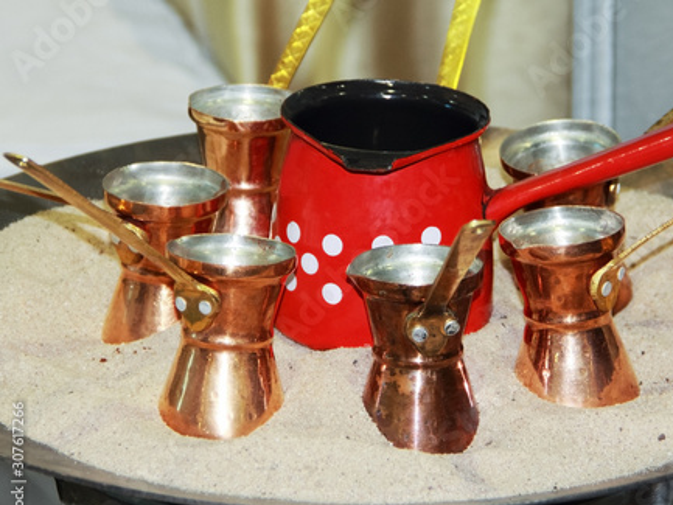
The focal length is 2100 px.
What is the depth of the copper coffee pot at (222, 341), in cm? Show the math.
Edges: (232, 234), (221, 439)
Real size ≈ 9.1 cm
Size in pixels = √((232 − 221)² + (439 − 234)²) = 205 px
Depth = focal length × real size ÷ size in pixels = 2100 × 9.1 ÷ 205 = 93.2 cm
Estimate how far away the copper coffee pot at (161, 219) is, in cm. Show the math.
Edges: (147, 161), (147, 337)
Real size ≈ 8.7 cm
Size in pixels = 337 − 161 = 176 px
Depth = focal length × real size ÷ size in pixels = 2100 × 8.7 ÷ 176 = 103.8 cm
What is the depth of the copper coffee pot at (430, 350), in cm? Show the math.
Edges: (472, 220), (453, 453)
Real size ≈ 10.3 cm
Size in pixels = √((472 − 453)² + (453 − 220)²) = 234 px
Depth = focal length × real size ÷ size in pixels = 2100 × 10.3 ÷ 234 = 92.4 cm
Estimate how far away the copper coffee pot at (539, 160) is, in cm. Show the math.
Edges: (599, 123), (614, 313)
Real size ≈ 10.2 cm
Size in pixels = √((614 − 599)² + (313 − 123)²) = 191 px
Depth = focal length × real size ÷ size in pixels = 2100 × 10.2 ÷ 191 = 112.1 cm
